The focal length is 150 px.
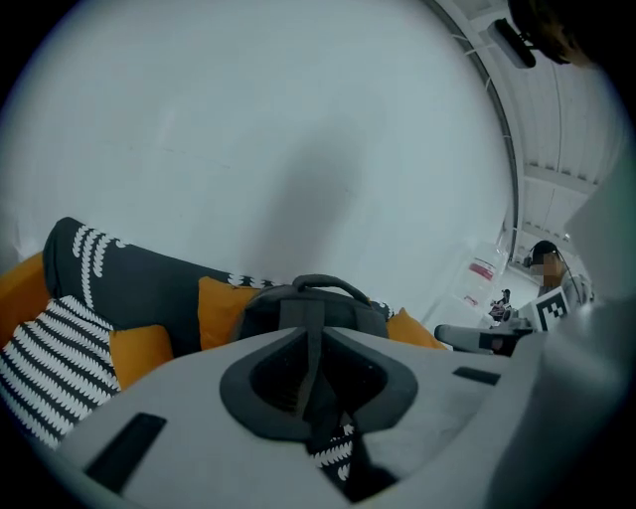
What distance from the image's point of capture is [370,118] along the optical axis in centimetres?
38.5

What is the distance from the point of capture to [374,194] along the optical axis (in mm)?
494

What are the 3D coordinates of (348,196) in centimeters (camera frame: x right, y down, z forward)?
(9.7, -18.9, 46.6)

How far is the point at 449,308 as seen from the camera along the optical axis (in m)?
0.931

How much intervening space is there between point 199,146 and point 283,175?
0.243 meters

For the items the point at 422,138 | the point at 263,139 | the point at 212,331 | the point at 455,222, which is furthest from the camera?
the point at 455,222

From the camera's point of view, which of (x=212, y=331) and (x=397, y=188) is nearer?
(x=212, y=331)

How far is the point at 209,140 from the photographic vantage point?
0.915ft

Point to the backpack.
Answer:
(313, 307)

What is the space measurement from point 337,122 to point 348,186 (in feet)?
0.663

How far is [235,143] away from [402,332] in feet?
2.966

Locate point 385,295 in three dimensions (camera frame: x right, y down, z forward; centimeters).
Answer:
(34.2, 21.4, 71.9)

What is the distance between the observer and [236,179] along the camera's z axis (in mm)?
344

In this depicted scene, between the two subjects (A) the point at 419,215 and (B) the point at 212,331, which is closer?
(B) the point at 212,331

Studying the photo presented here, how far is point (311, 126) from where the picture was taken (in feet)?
1.146

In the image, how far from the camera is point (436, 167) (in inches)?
21.68

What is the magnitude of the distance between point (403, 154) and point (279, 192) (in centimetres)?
49.5

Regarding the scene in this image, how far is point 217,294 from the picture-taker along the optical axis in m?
0.312
